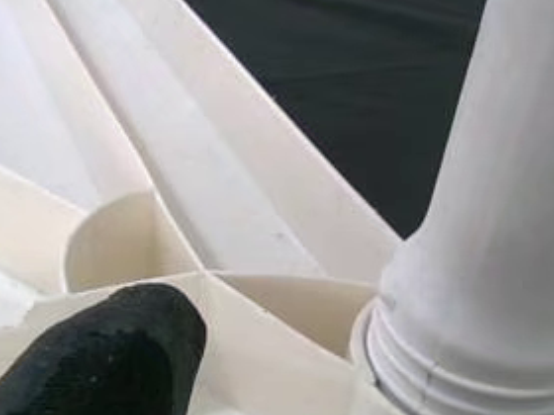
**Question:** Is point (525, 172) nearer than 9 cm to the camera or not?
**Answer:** Nope.

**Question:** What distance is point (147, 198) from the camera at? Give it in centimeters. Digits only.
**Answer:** 22.0

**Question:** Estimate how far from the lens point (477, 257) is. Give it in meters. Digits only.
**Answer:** 0.153

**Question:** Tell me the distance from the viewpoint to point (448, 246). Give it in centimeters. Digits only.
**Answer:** 15.9

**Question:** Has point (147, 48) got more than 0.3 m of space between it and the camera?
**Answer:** Yep.

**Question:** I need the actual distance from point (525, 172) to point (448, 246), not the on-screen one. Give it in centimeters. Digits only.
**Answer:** 2.6

